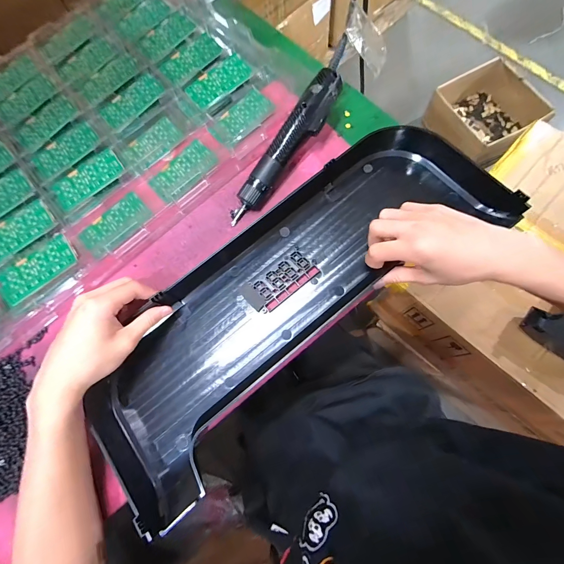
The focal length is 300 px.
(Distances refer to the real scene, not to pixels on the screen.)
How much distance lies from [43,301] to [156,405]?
189 mm

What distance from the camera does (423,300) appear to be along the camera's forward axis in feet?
1.881

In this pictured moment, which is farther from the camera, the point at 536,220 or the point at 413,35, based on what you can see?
the point at 413,35

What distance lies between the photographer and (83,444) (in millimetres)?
284

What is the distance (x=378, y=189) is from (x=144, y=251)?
1.038ft

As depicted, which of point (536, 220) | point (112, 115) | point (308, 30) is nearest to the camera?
point (112, 115)

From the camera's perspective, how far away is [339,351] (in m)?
0.518

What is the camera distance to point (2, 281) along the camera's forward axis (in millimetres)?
370

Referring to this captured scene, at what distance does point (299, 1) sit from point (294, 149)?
111.4cm

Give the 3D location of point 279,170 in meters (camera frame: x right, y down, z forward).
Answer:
(-0.003, -0.141, 0.376)

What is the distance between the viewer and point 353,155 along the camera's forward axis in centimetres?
37.0

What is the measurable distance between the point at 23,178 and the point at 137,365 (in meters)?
0.312

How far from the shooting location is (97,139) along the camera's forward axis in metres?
0.427

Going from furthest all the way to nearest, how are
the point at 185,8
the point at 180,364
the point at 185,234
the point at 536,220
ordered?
the point at 536,220 → the point at 185,8 → the point at 185,234 → the point at 180,364

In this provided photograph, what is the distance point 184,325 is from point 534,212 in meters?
0.716

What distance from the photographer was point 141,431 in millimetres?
320

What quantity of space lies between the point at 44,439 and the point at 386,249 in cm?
35.8

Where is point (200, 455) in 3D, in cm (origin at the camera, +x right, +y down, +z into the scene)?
(-27.3, 58.6, 100.0)

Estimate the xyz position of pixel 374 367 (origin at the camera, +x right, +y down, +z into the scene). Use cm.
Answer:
(16.3, 15.1, 52.6)

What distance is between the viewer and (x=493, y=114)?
1246mm

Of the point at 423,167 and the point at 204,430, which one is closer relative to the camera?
the point at 204,430

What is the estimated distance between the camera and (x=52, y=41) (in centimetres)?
49.9
